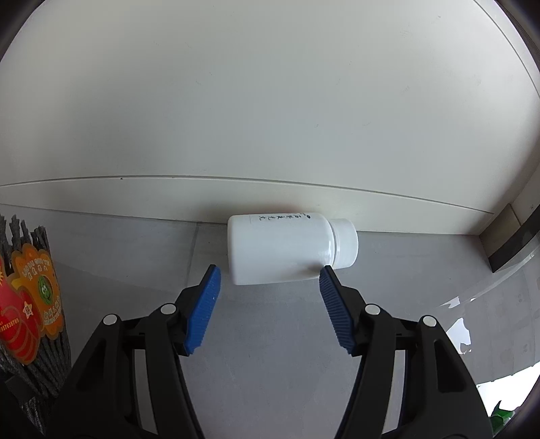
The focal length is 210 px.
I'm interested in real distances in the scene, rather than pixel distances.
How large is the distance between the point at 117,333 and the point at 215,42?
128mm

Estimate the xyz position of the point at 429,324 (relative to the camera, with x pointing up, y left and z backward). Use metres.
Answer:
(-0.041, -0.062, -0.055)

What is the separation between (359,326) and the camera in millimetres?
65

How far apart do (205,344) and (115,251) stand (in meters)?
0.098

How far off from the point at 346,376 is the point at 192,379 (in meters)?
0.092

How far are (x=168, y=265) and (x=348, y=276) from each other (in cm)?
12.7

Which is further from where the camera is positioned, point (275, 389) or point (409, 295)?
point (409, 295)

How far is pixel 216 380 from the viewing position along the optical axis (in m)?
0.088

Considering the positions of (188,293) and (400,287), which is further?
(400,287)

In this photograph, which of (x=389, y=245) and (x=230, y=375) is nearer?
(x=230, y=375)

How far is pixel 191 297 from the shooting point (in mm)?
81

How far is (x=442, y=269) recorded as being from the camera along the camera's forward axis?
0.148 metres

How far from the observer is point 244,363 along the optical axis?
96mm

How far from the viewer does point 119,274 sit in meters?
0.117

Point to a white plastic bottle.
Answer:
(284,250)

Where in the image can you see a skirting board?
[135, 196]

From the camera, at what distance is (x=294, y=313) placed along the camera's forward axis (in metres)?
0.119

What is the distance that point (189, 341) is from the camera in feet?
0.203

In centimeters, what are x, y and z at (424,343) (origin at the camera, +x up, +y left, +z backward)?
(-4.4, -5.4, -4.7)
